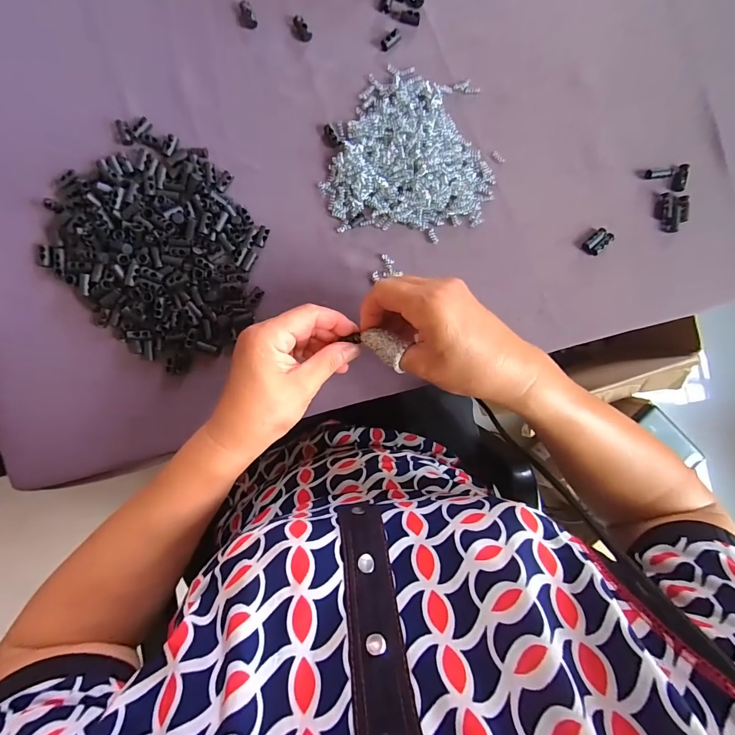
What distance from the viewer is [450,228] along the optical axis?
1.164 feet

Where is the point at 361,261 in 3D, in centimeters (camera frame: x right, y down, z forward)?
(-0.5, -9.9, 34.8)

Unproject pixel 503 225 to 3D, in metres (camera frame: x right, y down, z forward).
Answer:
(0.130, -0.136, 0.358)

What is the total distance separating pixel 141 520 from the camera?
0.268 meters

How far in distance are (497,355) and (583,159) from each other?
0.844 ft

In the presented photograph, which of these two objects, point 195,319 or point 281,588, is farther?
point 195,319

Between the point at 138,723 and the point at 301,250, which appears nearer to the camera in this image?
the point at 138,723

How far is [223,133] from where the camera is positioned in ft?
1.099

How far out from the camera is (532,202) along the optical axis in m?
0.361

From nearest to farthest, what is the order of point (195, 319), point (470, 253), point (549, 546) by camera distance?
point (549, 546) < point (195, 319) < point (470, 253)

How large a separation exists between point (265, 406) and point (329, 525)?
0.302ft

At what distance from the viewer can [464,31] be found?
0.349m

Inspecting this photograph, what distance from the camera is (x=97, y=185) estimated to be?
31.2cm

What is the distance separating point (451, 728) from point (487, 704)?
0.066 ft

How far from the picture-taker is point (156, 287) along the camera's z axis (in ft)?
1.056

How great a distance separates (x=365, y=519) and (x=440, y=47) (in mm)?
415

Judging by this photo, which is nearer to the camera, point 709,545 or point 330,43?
point 709,545

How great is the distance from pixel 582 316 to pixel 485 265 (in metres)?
0.109

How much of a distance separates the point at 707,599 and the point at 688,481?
10.3 cm

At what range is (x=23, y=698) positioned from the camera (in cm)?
20.5

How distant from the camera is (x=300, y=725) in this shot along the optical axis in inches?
6.80

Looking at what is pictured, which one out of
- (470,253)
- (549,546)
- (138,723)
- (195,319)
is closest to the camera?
(138,723)

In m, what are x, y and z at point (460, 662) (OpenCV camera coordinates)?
(0.047, 0.150, 0.190)
